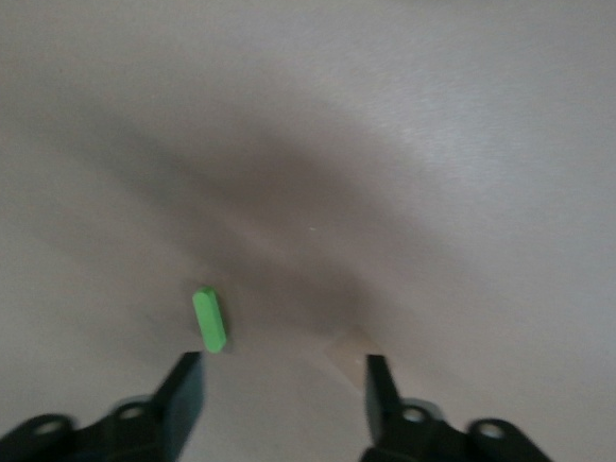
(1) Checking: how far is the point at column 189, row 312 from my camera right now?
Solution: around 8 inches
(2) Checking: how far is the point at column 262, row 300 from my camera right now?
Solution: around 8 inches
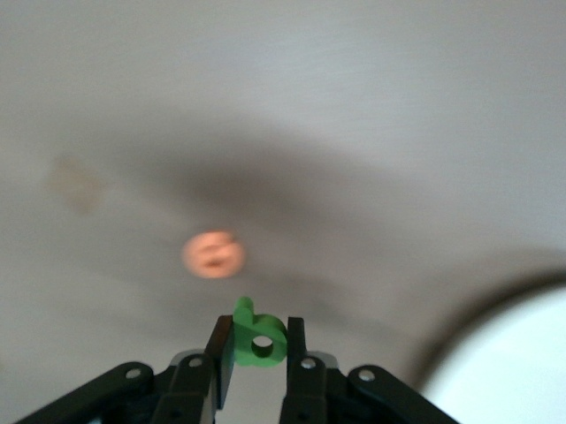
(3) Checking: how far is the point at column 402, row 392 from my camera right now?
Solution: around 4 inches
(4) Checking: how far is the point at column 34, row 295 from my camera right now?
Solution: around 8 inches
